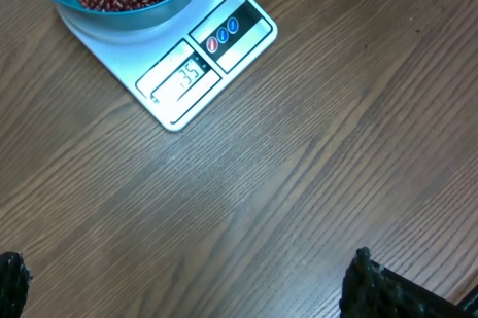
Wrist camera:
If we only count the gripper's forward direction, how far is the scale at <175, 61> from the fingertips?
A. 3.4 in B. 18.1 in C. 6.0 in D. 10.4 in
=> D
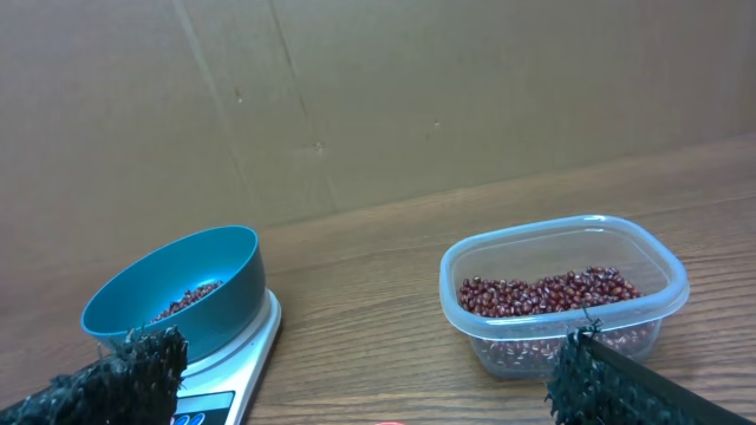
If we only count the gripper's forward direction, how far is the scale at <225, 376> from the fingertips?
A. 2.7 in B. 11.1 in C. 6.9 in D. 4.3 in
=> C
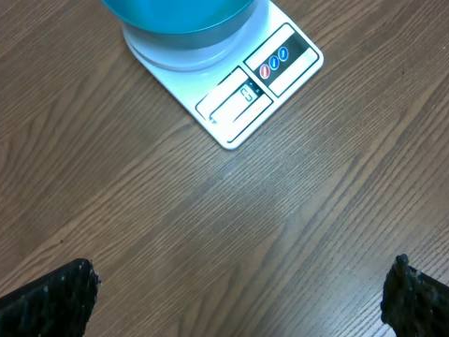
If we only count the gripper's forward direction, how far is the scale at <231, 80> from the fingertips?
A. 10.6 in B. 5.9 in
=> A
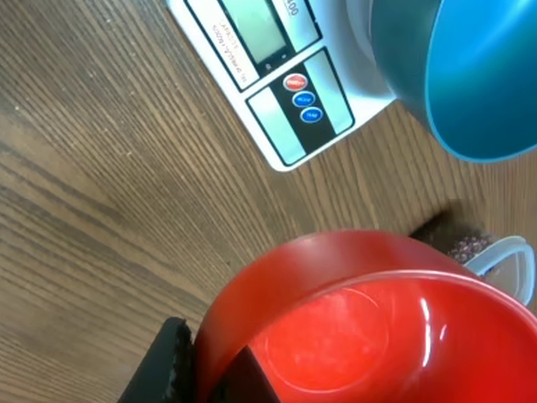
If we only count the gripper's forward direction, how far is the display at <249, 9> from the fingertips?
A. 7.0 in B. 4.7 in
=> A
